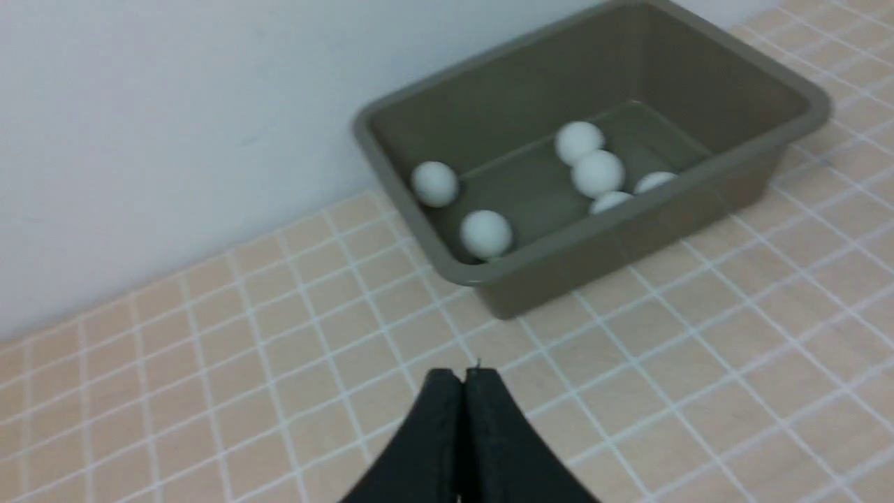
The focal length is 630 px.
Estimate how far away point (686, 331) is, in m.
0.435
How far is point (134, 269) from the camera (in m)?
0.568
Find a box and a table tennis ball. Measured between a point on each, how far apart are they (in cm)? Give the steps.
Box: pixel (700, 109), depth ≈ 53.8 cm
Table tennis ball: pixel (433, 179), depth ≈ 53.5 cm
Offset in the image plane ≈ 23.4 cm
Depth offset = 53.8 − 53.5 = 0.3 cm
Straight-line distance = √(offset in the image plane² + depth offset²) = √(23.4² + 0.3²) = 23.4 cm
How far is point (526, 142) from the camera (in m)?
0.594
